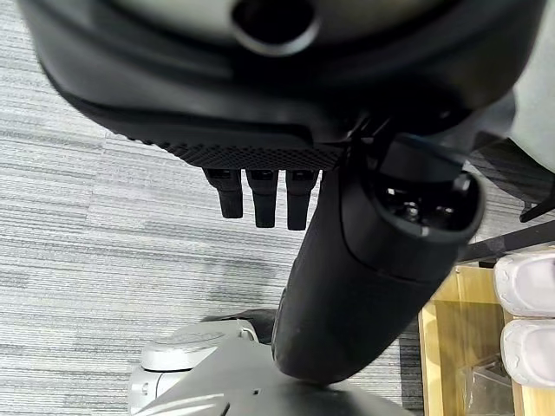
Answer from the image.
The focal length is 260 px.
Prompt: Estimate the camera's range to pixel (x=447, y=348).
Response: 0.483 m.

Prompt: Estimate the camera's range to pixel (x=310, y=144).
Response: 0.059 m.

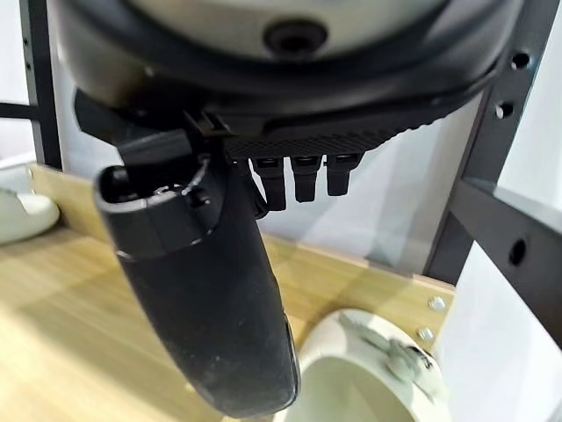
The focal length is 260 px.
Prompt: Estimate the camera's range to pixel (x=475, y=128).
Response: 0.212 m.

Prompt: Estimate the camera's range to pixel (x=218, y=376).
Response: 0.079 m.

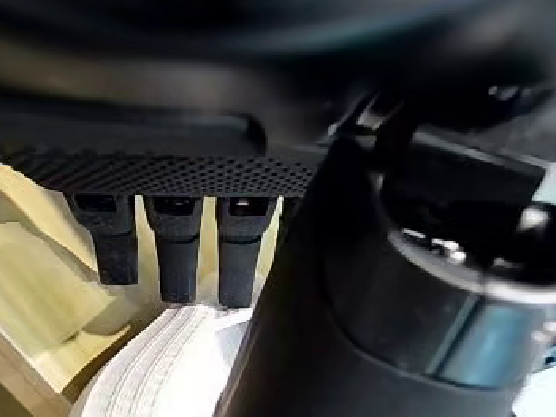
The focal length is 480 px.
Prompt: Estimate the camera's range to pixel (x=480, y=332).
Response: 0.051 m.

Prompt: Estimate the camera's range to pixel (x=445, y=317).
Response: 0.050 m.

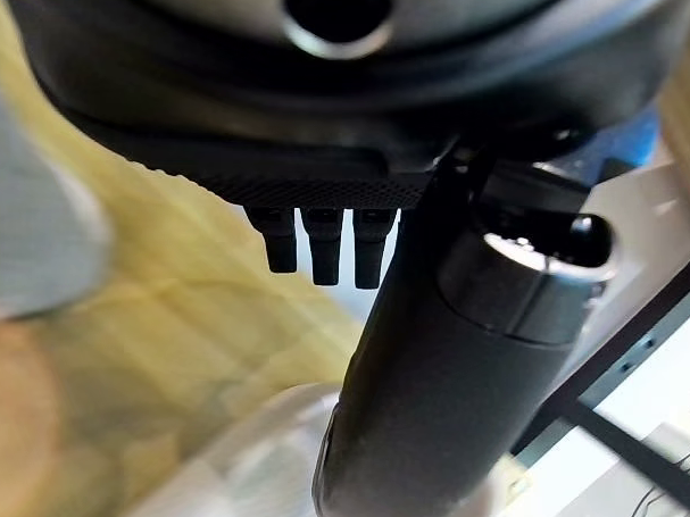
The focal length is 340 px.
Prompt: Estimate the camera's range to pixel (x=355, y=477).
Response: 0.081 m.

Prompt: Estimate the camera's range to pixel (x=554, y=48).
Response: 0.041 m.

